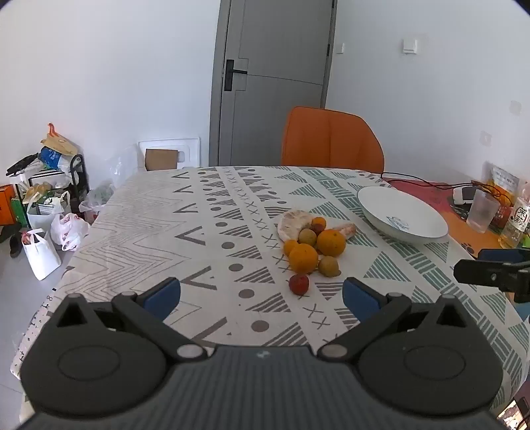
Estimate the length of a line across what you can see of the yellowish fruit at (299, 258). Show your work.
Physical size ≈ 3.8 cm
Opposite edges: (288, 258), (318, 258)
Size in pixels = 318 − 288 = 30 px
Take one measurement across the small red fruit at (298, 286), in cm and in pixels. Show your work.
Physical size ≈ 2.5 cm
Opposite edges: (298, 274), (298, 295)
Size in pixels = 295 − 274 = 21 px
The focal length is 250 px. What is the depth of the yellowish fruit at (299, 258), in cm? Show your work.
Distance = focal length × physical size / size in pixels = 250 × 3.8 / 30 = 31.7 cm
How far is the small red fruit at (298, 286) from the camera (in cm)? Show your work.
Distance = focal length × physical size / size in pixels = 250 × 2.5 / 21 = 29.8 cm
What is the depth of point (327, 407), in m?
0.039
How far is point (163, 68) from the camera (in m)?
1.348
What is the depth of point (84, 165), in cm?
148.5
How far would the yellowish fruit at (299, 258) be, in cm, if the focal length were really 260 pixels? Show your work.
Distance = focal length × physical size / size in pixels = 260 × 3.8 / 30 = 32.9 cm
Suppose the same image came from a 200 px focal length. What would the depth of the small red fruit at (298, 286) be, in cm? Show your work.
Distance = focal length × physical size / size in pixels = 200 × 2.5 / 21 = 23.8 cm
